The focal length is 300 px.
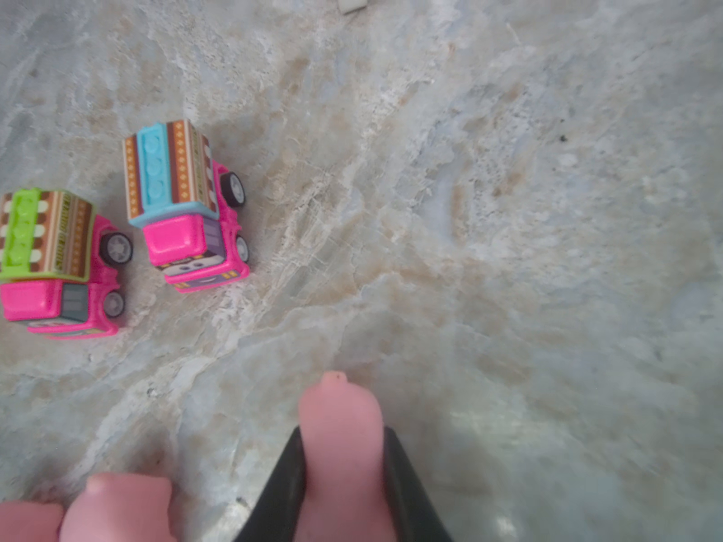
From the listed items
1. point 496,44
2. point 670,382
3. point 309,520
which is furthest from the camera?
point 496,44

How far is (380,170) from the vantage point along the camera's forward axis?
0.122 m

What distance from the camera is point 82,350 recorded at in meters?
0.124

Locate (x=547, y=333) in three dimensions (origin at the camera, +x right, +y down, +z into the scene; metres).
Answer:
(0.063, 0.020, 0.107)

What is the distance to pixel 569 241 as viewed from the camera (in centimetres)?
11.0

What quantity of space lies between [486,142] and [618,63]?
54mm

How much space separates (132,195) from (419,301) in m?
0.102

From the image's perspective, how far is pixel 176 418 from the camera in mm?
115

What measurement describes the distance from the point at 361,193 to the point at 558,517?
0.120 metres

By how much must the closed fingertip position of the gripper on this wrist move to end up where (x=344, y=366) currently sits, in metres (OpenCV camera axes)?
(0.000, -0.017, 0.018)

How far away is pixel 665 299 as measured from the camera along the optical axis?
0.343ft

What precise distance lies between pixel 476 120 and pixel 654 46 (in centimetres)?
6.6

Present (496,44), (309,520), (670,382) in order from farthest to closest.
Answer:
(496,44), (670,382), (309,520)

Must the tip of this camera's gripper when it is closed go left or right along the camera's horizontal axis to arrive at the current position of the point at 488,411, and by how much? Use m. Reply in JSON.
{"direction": "right", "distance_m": 0.049}

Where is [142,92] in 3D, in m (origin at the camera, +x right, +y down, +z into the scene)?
(-0.106, -0.081, 0.140)

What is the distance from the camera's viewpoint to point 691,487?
3.79 inches

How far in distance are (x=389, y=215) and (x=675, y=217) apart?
0.095 m

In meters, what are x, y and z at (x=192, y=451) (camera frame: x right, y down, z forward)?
(-0.065, 0.065, 0.113)

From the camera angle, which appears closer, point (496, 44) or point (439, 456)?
point (439, 456)

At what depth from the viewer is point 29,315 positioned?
0.320 ft

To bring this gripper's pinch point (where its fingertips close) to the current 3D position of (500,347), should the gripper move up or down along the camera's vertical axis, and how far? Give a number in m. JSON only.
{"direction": "up", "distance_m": 0.026}

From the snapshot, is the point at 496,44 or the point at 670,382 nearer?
the point at 670,382

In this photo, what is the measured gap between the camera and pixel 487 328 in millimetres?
109

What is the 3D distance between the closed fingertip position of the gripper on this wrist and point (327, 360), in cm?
2.8

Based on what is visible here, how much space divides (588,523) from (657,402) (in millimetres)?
41

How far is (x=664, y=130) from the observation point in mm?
113
